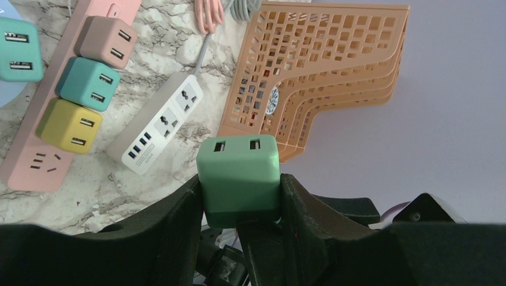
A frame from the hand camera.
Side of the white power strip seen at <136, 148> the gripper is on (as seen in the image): right
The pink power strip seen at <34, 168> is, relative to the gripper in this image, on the left.
